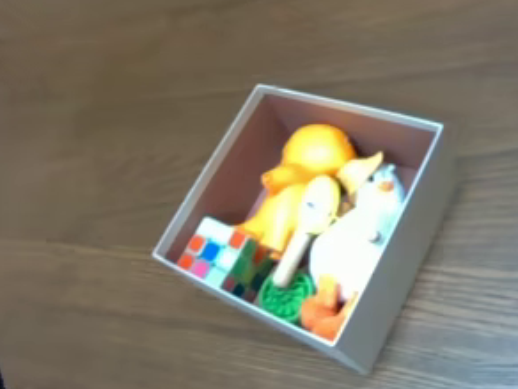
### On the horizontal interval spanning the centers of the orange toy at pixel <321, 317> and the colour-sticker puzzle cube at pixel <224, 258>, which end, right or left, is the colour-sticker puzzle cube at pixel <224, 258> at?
Left.

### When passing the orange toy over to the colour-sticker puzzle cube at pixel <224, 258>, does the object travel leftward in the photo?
Yes.

